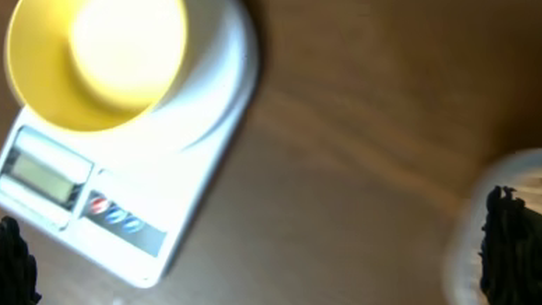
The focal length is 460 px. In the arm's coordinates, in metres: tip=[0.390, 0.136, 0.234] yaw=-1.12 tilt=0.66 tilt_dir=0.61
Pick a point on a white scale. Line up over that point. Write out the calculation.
White scale: at (102, 188)
Where the gripper would land: (285, 211)
Offset right in the image ≈ -0.131 m
Offset up in the image ≈ 0.014 m
Image right, in the arm's axes = (cos(yaw), sin(yaw)) = (cos(-1.12), sin(-1.12)) = (0.436, -0.900)
Image up, in the arm's axes = (-sin(yaw), cos(yaw)) = (0.900, 0.436)
Move = offset right × image right + offset up × image up = -0.131 × (0.436, -0.900) + 0.014 × (0.900, 0.436) = (-0.045, 0.124) m
New position = tip + move = (0.390, 0.136) + (-0.045, 0.124) = (0.345, 0.260) m
Distance to move = √((-0.045)² + 0.124²) = 0.132 m
Lined up before the move (within 0.02 m)? 0.132 ≥ 0.02, so no
